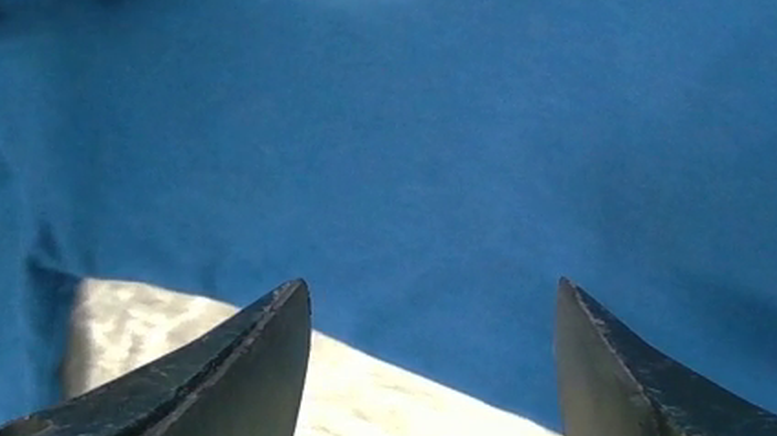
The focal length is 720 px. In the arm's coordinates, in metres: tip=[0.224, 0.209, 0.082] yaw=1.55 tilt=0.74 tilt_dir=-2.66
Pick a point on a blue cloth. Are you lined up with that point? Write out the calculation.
Blue cloth: pixel (702, 77)
Where the gripper would land, going straight down: (533, 223)
Gap right in the image: about 0.043 m
Gap up in the image: about 0.043 m
Image right, in the arm's axes = (cos(yaw), sin(yaw)) = (cos(1.55), sin(1.55)) = (0.021, 1.000)
Image up, in the arm's axes = (-sin(yaw), cos(yaw)) = (-1.000, 0.021)
Move = gap right * image right + gap up * image up = 0.043 * (0.021, 1.000) + 0.043 * (-1.000, 0.021) = (-0.042, 0.044) m
New position = tip + move = (0.224, 0.209) + (-0.042, 0.044) = (0.182, 0.253) m
Distance to move = sqrt((-0.042)^2 + 0.044^2) = 0.061 m
Lined up (within 0.02 m)? 0.061 >= 0.02, so no
